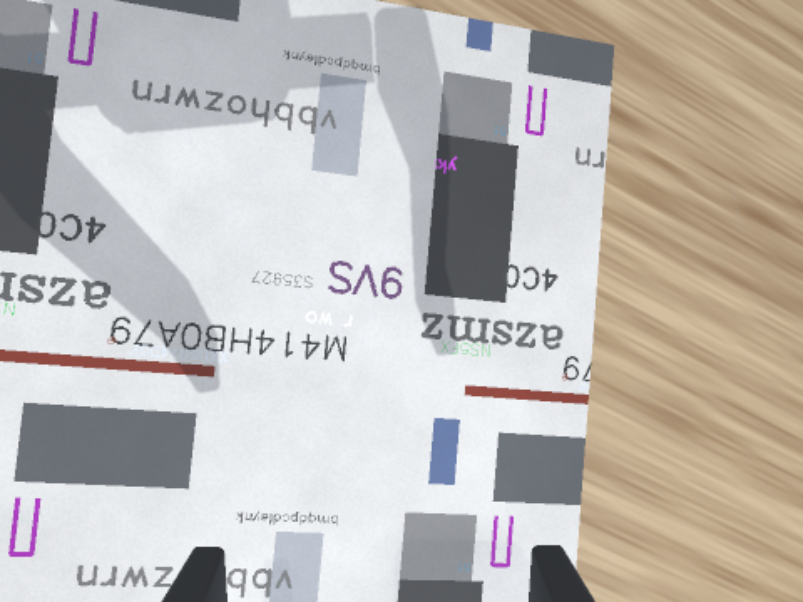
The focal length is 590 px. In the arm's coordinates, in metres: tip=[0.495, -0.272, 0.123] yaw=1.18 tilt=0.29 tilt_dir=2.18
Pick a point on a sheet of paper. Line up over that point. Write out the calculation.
Sheet of paper: at (223, 301)
Going straight down, the gripper lands at: (349, 498)
Error right in the picture ~ -0.037 m
Error up in the picture ~ 0.058 m
Picture right, in the arm's axes = (cos(yaw), sin(yaw)) = (cos(1.18), sin(1.18)) = (0.381, 0.925)
Picture up, in the arm's axes = (-sin(yaw), cos(yaw)) = (-0.925, 0.381)
Move = error right * picture right + error up * picture up = -0.037 * (0.381, 0.925) + 0.058 * (-0.925, 0.381) = (-0.068, -0.012) m
Goal = tip + move = (0.495, -0.272) + (-0.068, -0.012) = (0.427, -0.284) m
Distance to move = sqrt((-0.068)**2 + (-0.012)**2) = 0.069 m
Lined up before moving (within 0.02 m)? 0.069 >= 0.02, so no
